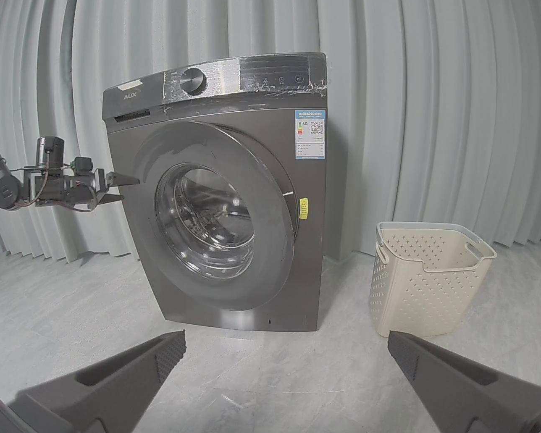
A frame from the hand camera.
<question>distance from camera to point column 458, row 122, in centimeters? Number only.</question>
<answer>82</answer>
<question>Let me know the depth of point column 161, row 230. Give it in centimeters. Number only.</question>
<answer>58</answer>
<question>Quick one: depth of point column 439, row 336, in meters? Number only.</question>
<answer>0.61</answer>
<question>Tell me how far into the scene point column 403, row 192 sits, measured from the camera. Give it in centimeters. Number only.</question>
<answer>102</answer>
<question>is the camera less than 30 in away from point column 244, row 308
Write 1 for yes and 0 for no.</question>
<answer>1</answer>
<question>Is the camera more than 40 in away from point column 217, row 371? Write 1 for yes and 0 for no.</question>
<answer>0</answer>
